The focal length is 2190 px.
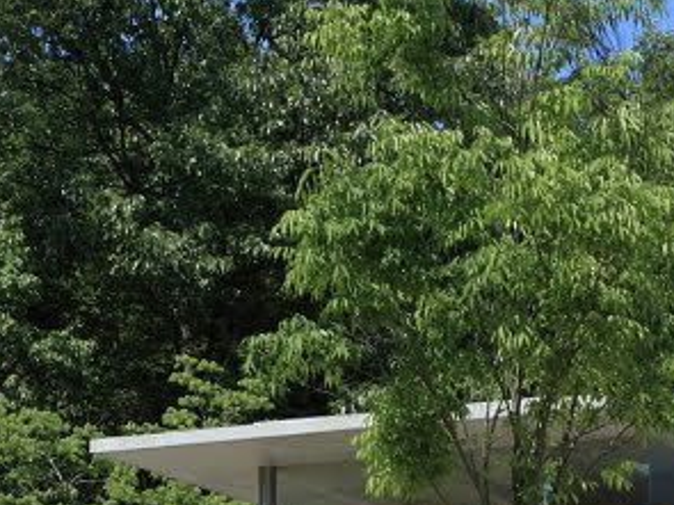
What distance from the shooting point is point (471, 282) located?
12.0m

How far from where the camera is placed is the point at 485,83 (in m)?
13.1

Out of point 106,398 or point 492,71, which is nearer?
point 492,71

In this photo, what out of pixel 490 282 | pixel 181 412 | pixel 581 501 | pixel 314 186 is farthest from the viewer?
pixel 181 412

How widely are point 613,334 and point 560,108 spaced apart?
4.44 feet

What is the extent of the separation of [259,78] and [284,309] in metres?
3.61

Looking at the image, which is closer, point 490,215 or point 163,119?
point 490,215

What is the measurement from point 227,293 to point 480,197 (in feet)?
68.4

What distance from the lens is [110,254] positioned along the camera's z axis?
31.9 m

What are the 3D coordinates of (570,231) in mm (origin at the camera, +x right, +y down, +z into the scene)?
(1261, -114, 11854)

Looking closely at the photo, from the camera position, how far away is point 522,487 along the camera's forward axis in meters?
12.7

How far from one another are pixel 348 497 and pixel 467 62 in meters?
8.84

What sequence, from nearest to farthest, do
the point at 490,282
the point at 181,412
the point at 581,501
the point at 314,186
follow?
the point at 490,282
the point at 314,186
the point at 581,501
the point at 181,412

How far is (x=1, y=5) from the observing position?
32718mm

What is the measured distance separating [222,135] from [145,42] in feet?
9.77

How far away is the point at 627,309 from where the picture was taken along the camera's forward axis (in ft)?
39.2

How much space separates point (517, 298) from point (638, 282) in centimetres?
67

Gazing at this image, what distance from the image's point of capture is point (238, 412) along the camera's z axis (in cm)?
2957

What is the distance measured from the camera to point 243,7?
110 feet

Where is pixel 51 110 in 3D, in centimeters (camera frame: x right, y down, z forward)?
(-417, -207, 3296)

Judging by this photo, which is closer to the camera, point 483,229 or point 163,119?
point 483,229

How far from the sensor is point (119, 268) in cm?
3127

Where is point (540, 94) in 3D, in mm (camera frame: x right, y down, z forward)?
(1158, -901, 12503)
